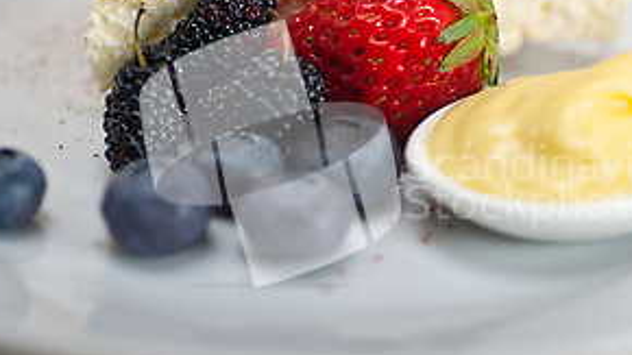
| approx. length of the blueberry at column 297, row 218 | 1.6 centimeters. |
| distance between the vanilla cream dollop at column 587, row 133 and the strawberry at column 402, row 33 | 3.9 centimeters. |
